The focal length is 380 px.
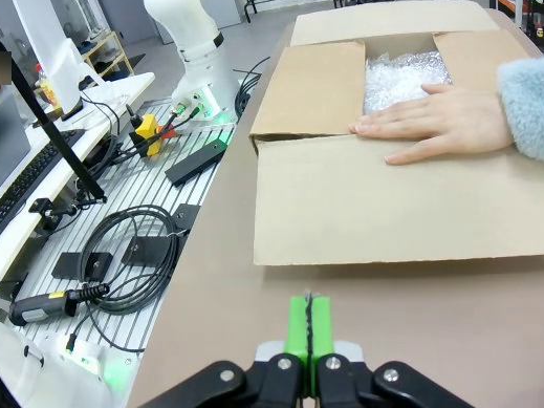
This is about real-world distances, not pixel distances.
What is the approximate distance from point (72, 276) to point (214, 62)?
1.931 feet

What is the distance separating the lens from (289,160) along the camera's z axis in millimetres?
365

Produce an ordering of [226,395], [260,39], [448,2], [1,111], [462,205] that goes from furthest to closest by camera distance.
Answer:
[260,39] > [1,111] > [448,2] > [462,205] > [226,395]

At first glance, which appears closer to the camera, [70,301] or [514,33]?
[70,301]

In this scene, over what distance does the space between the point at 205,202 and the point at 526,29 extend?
10.325ft

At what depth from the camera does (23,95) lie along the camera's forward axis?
52.0cm

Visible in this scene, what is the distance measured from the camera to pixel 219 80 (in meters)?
0.900

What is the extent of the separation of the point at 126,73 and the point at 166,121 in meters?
2.806

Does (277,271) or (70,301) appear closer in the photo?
(277,271)

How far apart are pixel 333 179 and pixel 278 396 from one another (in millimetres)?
269

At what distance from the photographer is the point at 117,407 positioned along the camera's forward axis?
1.532 feet

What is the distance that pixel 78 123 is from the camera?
1069 mm

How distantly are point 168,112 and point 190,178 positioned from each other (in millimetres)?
351

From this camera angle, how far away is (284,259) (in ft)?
1.093

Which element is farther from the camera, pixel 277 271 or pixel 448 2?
pixel 448 2

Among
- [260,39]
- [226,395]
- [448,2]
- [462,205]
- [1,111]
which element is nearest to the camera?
[226,395]

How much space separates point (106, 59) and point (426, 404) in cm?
380.8

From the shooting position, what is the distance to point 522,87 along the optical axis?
0.869ft

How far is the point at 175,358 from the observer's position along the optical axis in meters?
0.350

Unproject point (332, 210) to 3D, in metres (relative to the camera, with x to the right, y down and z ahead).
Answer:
(0.054, 0.006, 0.333)

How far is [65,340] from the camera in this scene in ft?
1.832

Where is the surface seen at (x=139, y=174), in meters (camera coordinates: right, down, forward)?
(-0.323, -0.073, 0.878)

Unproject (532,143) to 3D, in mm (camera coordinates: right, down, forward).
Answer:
(228, -56, 269)
